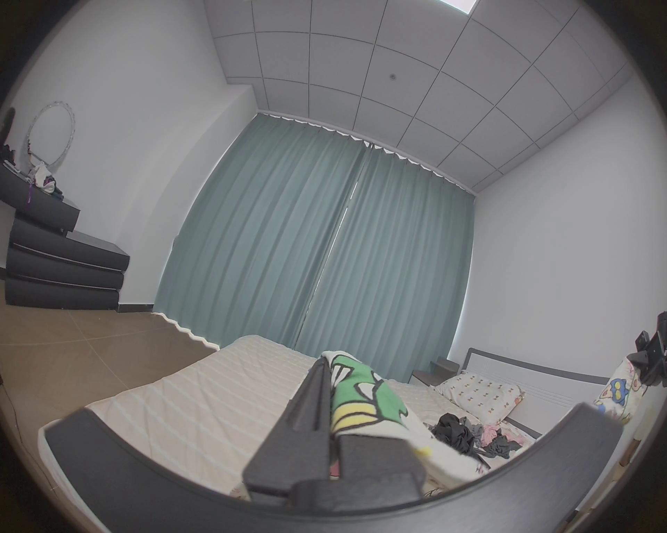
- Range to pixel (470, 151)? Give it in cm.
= 153.7
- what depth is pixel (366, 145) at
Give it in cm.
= 204.3
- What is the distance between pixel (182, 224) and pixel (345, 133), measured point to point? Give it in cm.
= 230.6
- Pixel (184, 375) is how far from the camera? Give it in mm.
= 501
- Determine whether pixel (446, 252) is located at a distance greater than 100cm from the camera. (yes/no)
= yes
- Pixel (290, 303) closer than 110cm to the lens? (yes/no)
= no
